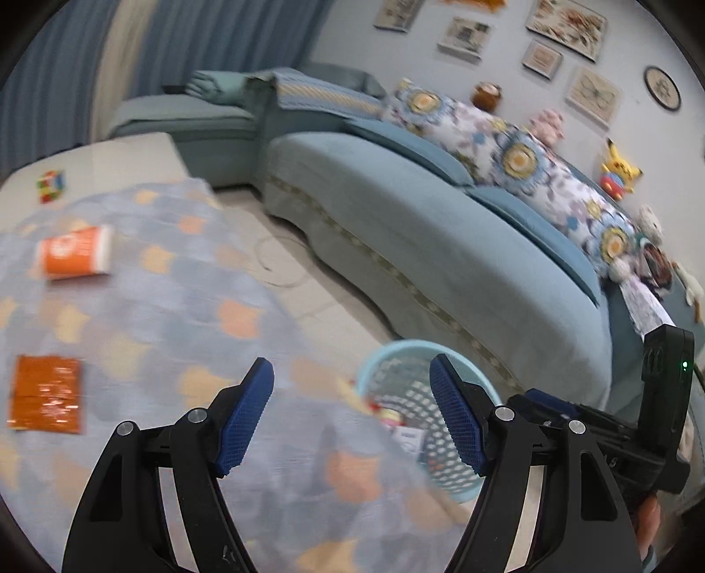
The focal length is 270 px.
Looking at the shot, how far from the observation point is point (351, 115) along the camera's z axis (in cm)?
113.2

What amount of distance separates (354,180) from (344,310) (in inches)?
16.84

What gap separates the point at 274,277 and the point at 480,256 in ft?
2.17

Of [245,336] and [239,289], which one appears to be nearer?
[245,336]

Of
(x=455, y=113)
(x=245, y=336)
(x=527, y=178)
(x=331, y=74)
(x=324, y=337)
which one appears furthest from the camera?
(x=331, y=74)

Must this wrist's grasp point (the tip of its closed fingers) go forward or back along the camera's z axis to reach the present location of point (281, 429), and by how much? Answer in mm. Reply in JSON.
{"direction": "forward", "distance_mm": 70}

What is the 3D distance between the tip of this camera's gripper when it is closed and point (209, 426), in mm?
77

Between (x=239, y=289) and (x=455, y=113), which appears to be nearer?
(x=239, y=289)

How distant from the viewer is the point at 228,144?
102.1cm

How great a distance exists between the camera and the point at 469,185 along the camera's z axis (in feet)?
3.25

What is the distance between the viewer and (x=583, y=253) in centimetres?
80.1

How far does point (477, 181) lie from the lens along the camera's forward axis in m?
1.08

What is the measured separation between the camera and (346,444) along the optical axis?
208 mm

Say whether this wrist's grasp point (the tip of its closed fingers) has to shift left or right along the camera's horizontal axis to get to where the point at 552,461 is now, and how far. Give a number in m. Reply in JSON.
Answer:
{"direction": "right", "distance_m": 0.066}

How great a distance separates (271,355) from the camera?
0.25 metres

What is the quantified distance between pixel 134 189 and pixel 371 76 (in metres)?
1.79

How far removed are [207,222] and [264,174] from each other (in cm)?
90.6

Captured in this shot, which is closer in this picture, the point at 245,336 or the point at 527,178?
the point at 245,336

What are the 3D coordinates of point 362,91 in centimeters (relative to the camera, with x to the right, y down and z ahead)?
(6.5, -136.7, 148.2)

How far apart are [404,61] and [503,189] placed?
120.9cm

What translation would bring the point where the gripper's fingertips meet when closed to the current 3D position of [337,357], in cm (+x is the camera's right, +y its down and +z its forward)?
(-4.3, 15.1, 63.5)

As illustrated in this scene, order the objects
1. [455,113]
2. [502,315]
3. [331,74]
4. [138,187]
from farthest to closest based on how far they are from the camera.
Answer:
[331,74] → [455,113] → [502,315] → [138,187]

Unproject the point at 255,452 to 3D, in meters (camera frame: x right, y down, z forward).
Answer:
(-0.077, 0.127, 0.177)

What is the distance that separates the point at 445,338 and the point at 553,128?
119.7 centimetres

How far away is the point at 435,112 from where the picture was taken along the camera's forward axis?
1067 mm

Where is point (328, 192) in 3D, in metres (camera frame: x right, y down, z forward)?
(-0.086, -0.347, 0.897)

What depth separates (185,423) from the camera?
6.5 centimetres
